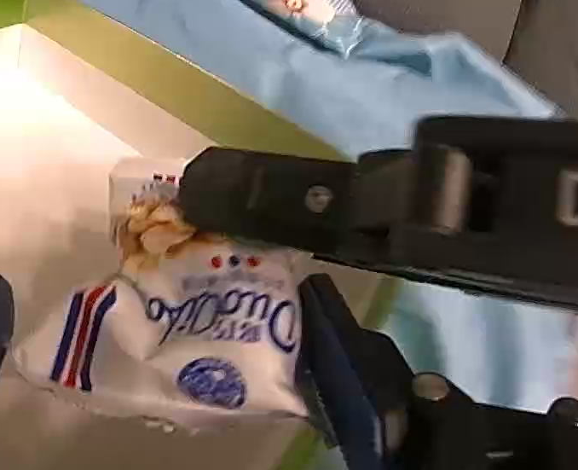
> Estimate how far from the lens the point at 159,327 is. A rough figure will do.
Looks like 10 centimetres.
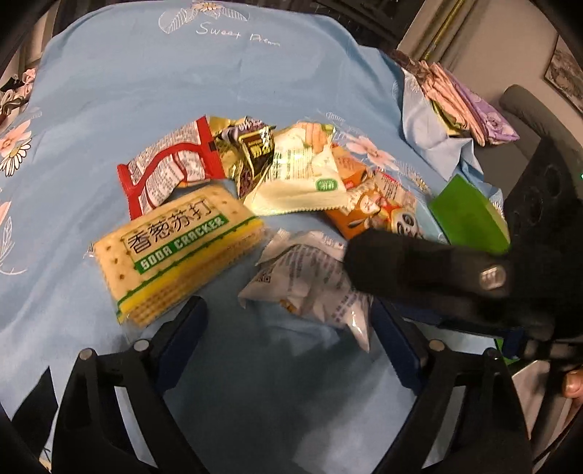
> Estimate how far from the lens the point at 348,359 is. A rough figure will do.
Looks like 12 centimetres.
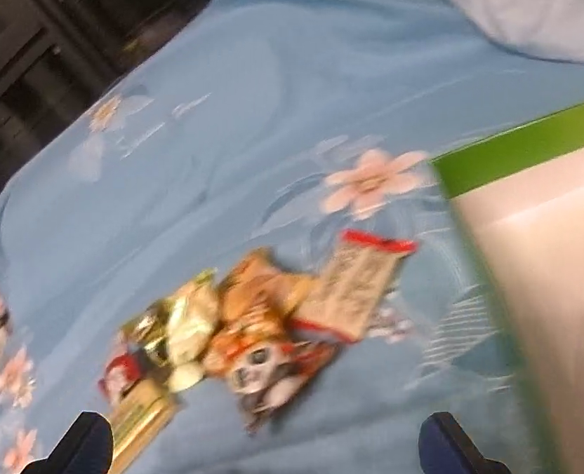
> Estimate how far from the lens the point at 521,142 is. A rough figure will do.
Looks like 25 centimetres.
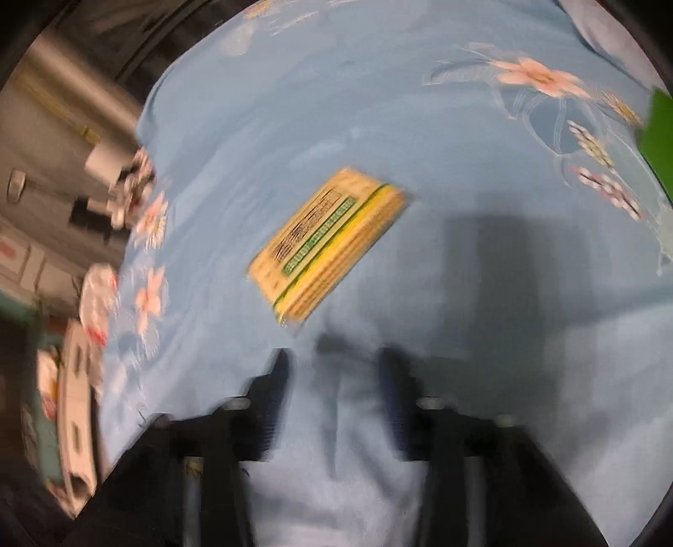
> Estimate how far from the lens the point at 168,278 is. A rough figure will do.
Looks like 26 centimetres.
